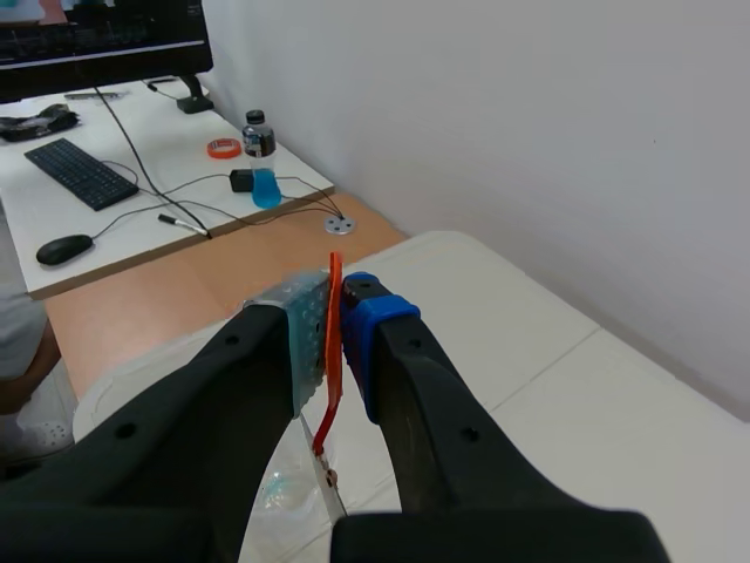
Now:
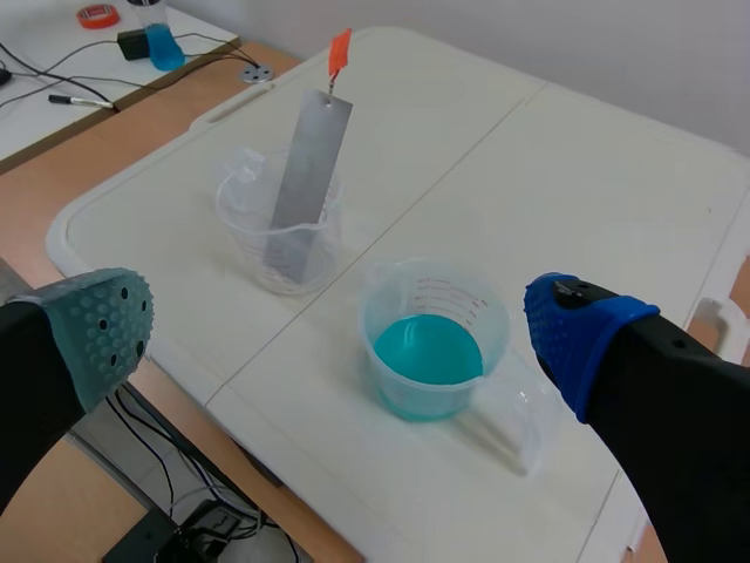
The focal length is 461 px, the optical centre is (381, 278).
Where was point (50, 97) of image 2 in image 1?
[160, 216]
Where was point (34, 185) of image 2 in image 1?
[117, 297]
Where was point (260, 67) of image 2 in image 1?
[344, 219]
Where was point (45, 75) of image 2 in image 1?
[162, 196]
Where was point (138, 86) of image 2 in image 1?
[234, 218]
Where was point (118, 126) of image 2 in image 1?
[206, 253]
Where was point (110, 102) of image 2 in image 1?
[206, 229]
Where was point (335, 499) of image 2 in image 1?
out of view
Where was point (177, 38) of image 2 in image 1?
[280, 179]
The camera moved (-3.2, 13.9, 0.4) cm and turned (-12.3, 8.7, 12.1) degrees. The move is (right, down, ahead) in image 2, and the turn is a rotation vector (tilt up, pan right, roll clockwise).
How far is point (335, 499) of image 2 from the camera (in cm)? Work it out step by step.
Match in image 1: out of view, so can't triangulate
Estimated depth: about 30.1 cm
